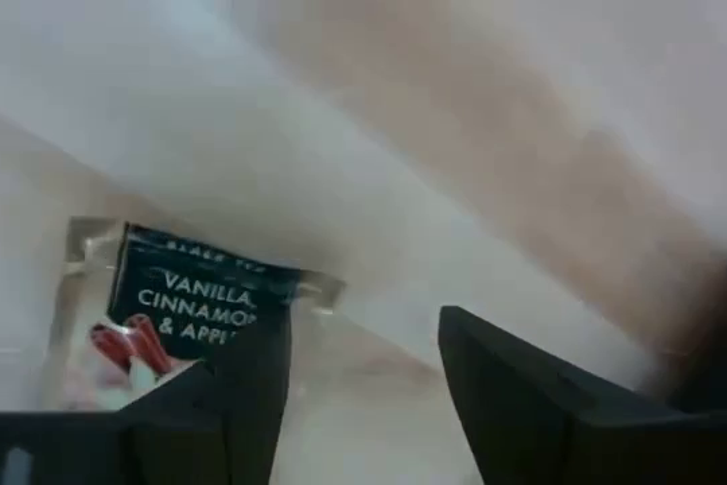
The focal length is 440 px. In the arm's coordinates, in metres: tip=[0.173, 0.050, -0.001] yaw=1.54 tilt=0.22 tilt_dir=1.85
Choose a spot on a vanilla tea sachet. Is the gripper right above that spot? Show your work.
Vanilla tea sachet: pixel (182, 336)
Spot straight below the gripper: (349, 296)
Error right in the image ≈ -0.045 m
Error up in the image ≈ -0.004 m
Image right, in the arm's axes = (cos(yaw), sin(yaw)) = (cos(1.54), sin(1.54)) = (0.031, 1.000)
Image up, in the arm's axes = (-sin(yaw), cos(yaw)) = (-1.000, 0.031)
Move = error right · image right + error up · image up = -0.045 · (0.031, 1.000) + (-0.004) · (-1.000, 0.031) = (0.003, -0.045) m
Goal = tip + move = (0.173, 0.050) + (0.003, -0.045) = (0.176, 0.005) m
Length of the move = √(0.003² + (-0.045)²) = 0.045 m
Lined up (within 0.02 m)? 0.045 ≥ 0.02, so no
